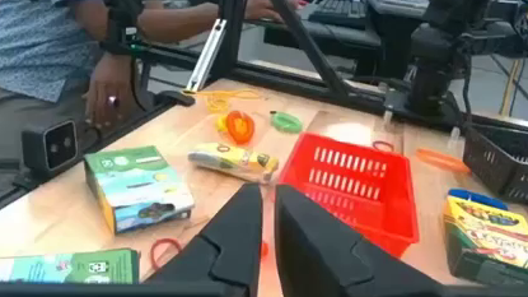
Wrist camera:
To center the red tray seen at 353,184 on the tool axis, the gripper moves 12 cm right and 16 cm down.
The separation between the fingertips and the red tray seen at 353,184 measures 36 cm.
